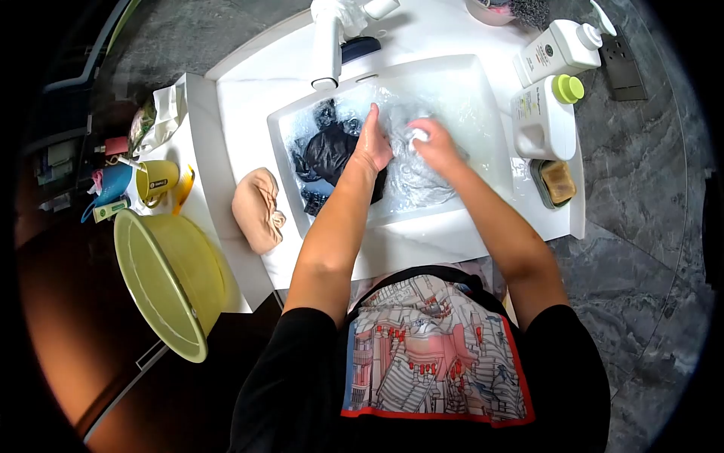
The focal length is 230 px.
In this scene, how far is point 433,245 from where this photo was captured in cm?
49.6

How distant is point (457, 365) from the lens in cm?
17.7

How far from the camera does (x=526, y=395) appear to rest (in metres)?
0.13

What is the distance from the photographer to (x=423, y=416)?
15.4 cm

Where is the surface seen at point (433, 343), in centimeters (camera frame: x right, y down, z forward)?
(6.8, 11.8, 21.9)

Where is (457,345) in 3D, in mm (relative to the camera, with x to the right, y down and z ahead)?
(93, 121, 212)

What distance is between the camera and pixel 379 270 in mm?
526

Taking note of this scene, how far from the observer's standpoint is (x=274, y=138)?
495mm

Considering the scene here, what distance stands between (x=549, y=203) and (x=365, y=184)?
406mm

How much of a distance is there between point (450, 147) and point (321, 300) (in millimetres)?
321

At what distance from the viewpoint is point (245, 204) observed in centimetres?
48.1

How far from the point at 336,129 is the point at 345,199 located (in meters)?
0.21

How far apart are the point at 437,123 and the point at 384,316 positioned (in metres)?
0.34

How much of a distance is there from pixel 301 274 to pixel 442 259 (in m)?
0.32

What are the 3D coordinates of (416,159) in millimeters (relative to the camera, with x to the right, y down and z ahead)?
(98, -147, 456)

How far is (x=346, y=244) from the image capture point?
348mm

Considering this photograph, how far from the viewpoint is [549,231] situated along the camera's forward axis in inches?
16.18

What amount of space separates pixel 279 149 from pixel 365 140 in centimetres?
23.2
